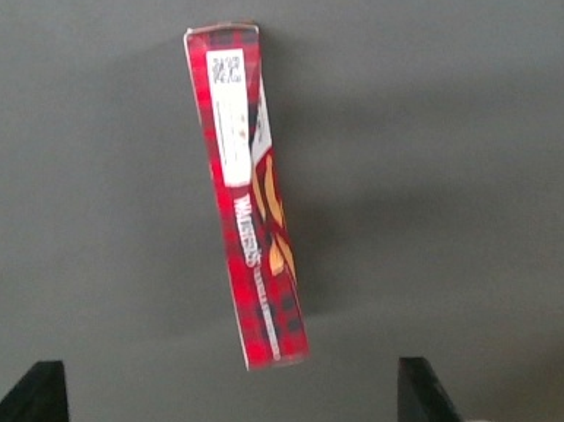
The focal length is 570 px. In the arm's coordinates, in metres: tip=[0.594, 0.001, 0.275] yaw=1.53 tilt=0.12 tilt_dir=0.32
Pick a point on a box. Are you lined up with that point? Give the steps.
Box: at (252, 216)
Going straight down, the gripper lands at: (234, 195)
Offset right in the image: about 0.010 m
Offset up in the image: about -0.014 m
Image right, in the arm's axes = (cos(yaw), sin(yaw)) = (cos(1.53), sin(1.53)) = (0.041, 0.999)
Image up, in the arm's axes = (-sin(yaw), cos(yaw)) = (-0.999, 0.041)
Move = offset right * image right + offset up * image up = 0.010 * (0.041, 0.999) + (-0.014) * (-0.999, 0.041) = (0.014, 0.009) m
Target = tip + move = (0.594, 0.001) + (0.014, 0.009) = (0.608, 0.010) m
Distance to move = sqrt(0.014^2 + 0.009^2) = 0.017 m
Lined up (within 0.02 m)? 0.017 < 0.02, so yes
